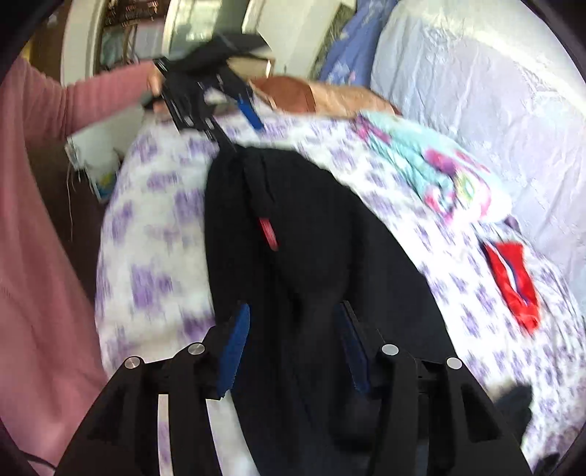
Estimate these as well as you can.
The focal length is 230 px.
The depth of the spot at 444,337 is 7.3 inches.
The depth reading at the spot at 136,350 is 4.4 inches.
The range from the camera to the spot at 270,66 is 40.8 inches.
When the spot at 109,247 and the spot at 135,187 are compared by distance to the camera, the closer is the spot at 109,247.
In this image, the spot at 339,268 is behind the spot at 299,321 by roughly 1.4 inches.
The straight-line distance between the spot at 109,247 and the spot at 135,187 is 3.8 inches.
